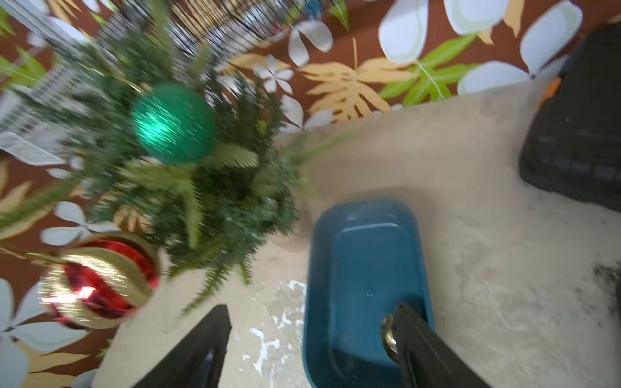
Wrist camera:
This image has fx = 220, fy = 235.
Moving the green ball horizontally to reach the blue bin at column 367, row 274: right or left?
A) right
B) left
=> A) right
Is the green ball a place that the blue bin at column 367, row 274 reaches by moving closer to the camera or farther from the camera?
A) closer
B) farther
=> A) closer
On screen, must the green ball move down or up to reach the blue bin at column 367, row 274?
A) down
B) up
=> A) down
